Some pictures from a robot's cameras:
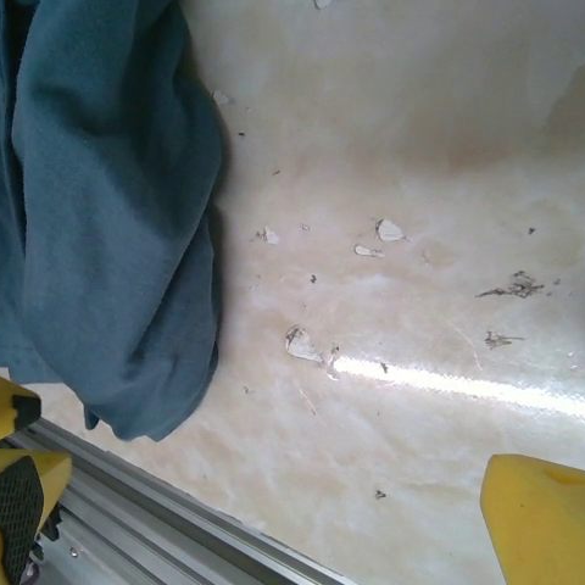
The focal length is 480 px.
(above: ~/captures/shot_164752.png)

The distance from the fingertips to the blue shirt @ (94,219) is 4.2 in.
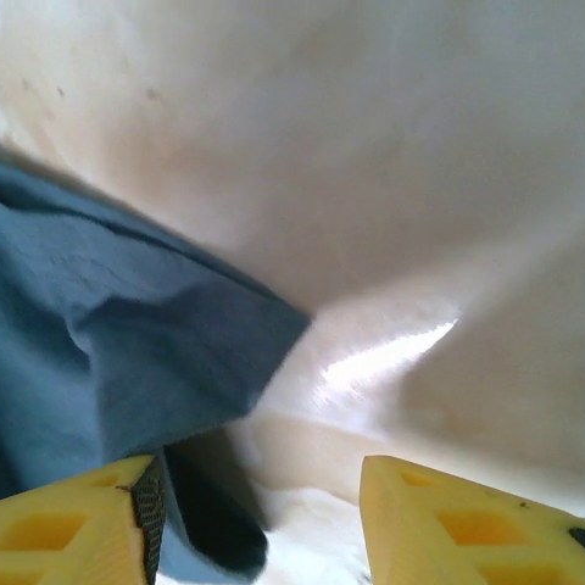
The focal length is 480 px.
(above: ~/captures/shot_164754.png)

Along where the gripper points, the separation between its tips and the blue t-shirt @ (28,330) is 1.8 in.
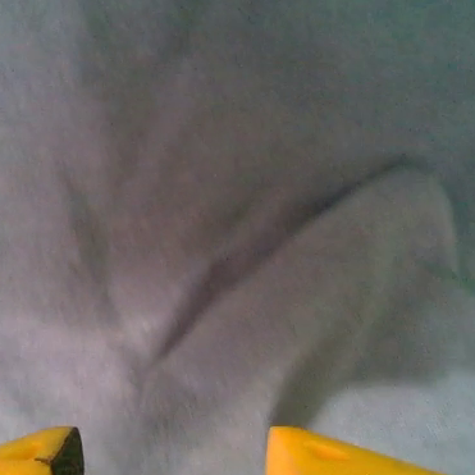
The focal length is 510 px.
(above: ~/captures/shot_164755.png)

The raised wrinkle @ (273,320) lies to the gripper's right.
